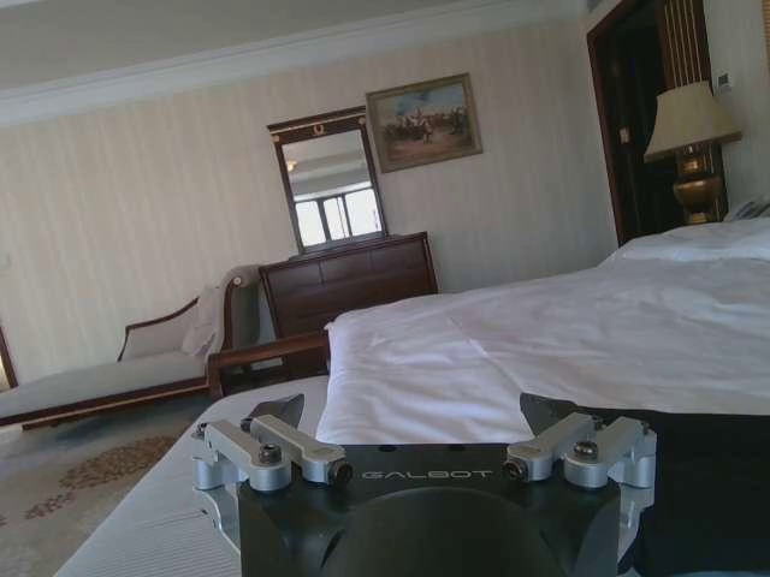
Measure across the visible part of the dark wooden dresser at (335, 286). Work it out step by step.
Actual span ≈ 112.9 cm
Endpoints: (269, 302), (431, 263)
Span in the image = √((431 − 269)² + (302 − 263)²) = 167 px
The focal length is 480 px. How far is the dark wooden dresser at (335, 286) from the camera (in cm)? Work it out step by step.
Distance = focal length × actual span / span in the image = 480 × 112.9 / 167 = 324.5 cm
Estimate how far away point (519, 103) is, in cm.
366.7
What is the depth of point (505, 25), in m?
3.61
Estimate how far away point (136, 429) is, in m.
3.03
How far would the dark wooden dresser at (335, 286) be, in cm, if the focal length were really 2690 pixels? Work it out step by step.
Distance = focal length × actual span / span in the image = 2690 × 112.9 / 167 = 1818.6 cm
